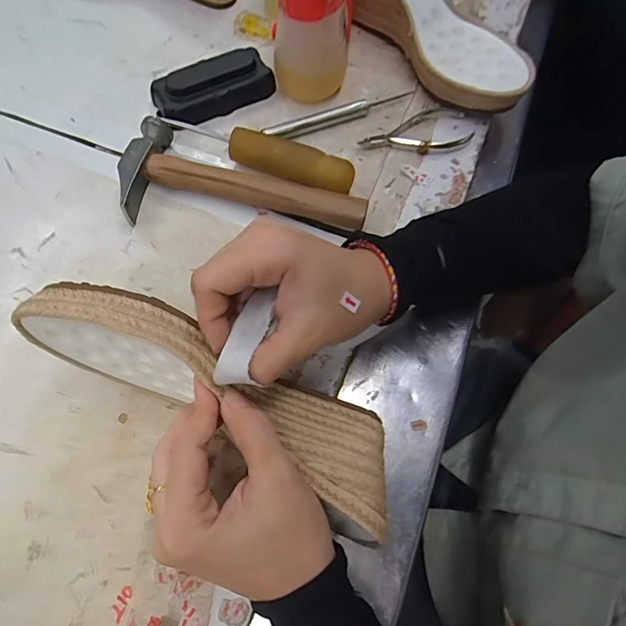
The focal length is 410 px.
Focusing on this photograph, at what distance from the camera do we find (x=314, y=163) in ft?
1.117

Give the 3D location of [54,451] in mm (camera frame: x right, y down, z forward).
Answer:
(-166, 89, 247)

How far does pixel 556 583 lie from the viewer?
0.717ft

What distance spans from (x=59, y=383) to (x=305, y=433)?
0.173 m

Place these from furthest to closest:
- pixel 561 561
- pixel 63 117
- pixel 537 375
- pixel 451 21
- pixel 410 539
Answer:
pixel 451 21 > pixel 63 117 > pixel 537 375 > pixel 410 539 > pixel 561 561

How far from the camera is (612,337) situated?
0.871 ft

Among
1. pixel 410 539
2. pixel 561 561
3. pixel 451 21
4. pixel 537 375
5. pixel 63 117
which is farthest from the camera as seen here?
pixel 451 21

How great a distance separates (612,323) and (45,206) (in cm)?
42.0

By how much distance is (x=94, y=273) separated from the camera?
30.5 centimetres

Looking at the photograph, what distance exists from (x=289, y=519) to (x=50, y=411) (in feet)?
0.597

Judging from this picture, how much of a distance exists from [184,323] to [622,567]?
0.249 m

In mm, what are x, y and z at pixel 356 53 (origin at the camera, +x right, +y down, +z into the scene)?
(41, -258, 435)

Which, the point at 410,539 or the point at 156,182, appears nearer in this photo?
the point at 410,539

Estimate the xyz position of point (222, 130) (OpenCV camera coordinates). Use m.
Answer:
(-0.083, -0.163, 0.377)

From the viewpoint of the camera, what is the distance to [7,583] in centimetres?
21.2

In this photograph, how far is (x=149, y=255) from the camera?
0.317 metres

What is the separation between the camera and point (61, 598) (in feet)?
0.696

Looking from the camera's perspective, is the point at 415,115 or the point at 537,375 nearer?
the point at 537,375

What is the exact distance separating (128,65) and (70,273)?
0.786ft

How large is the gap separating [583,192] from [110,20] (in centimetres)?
46.9

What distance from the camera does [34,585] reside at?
213mm

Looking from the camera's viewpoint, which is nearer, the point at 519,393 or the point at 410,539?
the point at 410,539

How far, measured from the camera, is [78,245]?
316mm
